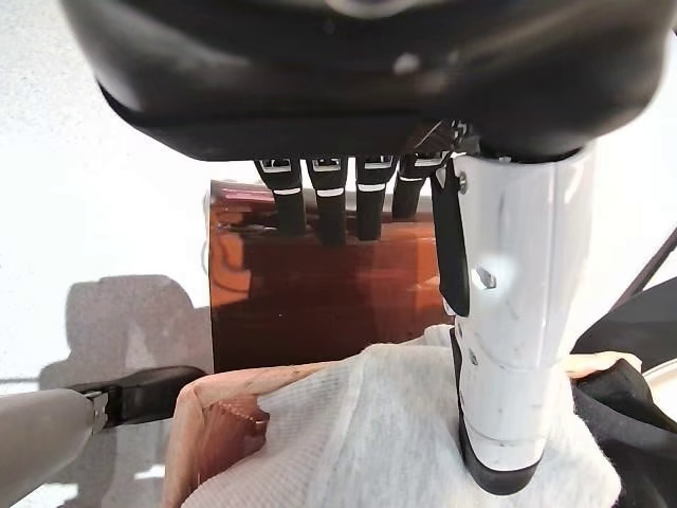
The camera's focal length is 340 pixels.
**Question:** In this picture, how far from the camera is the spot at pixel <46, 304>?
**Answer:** About 16.7 in from the camera.

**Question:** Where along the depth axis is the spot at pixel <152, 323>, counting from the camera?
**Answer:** It's 17.9 in away.

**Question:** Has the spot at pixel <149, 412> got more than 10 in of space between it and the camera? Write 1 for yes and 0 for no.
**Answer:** 1

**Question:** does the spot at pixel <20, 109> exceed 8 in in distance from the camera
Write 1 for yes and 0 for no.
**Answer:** 1

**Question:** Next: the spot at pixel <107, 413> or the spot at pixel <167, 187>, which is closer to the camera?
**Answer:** Looks like the spot at pixel <107, 413>.

